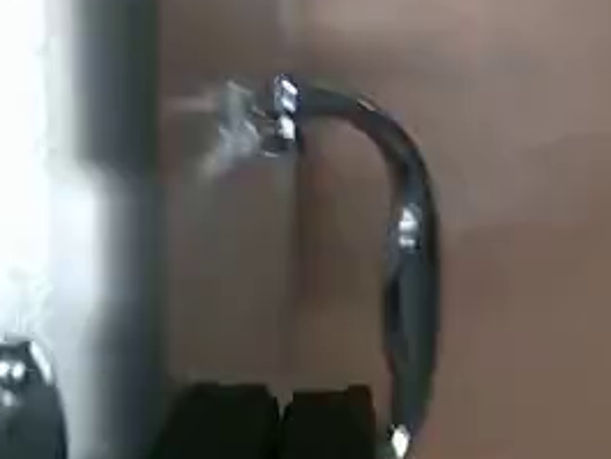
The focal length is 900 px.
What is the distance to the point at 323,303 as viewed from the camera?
1.412 ft

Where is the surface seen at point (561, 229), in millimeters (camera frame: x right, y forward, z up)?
(122, 423, 0)

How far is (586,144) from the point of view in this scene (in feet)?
1.363

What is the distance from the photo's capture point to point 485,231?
42.3 cm

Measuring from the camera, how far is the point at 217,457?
12.6cm

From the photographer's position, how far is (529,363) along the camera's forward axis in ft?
1.425

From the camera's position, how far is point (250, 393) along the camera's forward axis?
0.145m

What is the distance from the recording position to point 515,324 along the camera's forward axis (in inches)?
16.97

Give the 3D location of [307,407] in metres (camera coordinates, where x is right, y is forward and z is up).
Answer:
(0.000, 0.142, -0.028)

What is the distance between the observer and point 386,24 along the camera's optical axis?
0.407 m

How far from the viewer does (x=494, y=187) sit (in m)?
0.419

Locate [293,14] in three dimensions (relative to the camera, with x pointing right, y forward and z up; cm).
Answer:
(-0.5, 40.7, 9.9)
